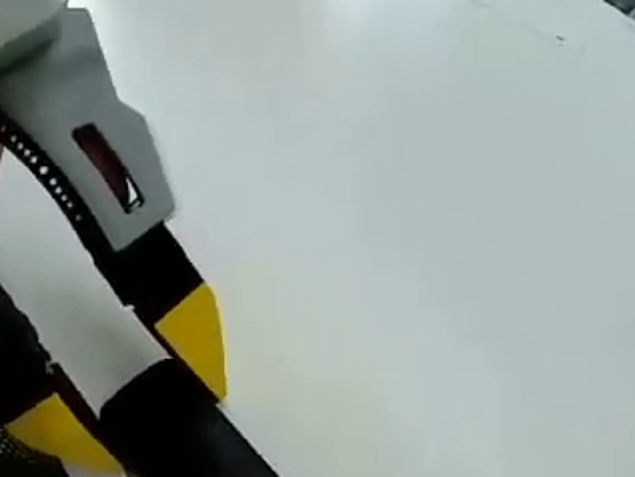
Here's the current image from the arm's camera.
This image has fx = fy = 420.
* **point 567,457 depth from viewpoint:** 14.1 cm
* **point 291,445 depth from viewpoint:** 14.1 cm
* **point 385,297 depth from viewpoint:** 18.3 cm
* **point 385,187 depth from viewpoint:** 22.5 cm
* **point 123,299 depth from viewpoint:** 11.8 cm
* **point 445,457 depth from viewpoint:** 14.1 cm
